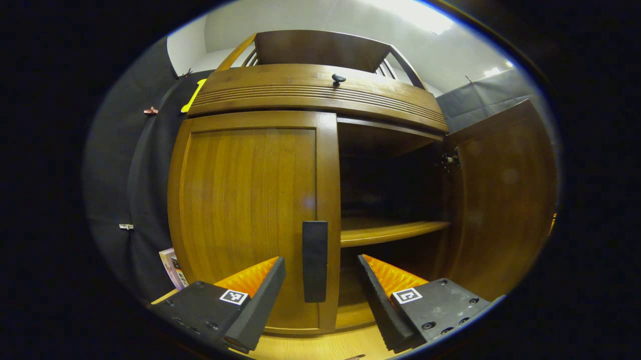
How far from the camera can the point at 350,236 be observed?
0.25 m

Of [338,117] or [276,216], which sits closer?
[276,216]

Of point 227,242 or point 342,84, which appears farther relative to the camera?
point 342,84

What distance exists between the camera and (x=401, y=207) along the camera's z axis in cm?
46.9

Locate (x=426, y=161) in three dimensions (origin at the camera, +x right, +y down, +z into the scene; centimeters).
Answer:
(28.9, -6.5, 35.9)

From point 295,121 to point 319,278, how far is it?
0.841 ft

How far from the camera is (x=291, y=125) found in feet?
0.74

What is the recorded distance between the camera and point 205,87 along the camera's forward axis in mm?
212

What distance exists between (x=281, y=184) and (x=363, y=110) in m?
0.20

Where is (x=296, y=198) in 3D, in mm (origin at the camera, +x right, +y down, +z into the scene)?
(-31, 26, 218)

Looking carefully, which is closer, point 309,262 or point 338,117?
point 309,262

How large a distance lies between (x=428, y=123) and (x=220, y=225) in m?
0.44

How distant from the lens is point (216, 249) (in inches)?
7.33

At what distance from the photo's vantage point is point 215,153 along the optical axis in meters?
0.20

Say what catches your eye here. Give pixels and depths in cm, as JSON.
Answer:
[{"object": "shelf", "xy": [391, 230], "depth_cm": 27.3}, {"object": "dark vertical handle", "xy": [314, 261], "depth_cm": 17.4}, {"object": "round knob", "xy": [339, 78], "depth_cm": 23.5}, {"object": "wooden shoe cabinet", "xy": [310, 95], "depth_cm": 23.9}]

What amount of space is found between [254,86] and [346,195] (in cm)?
49.2

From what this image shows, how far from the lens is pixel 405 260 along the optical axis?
1.317 feet

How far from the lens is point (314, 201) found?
221 mm
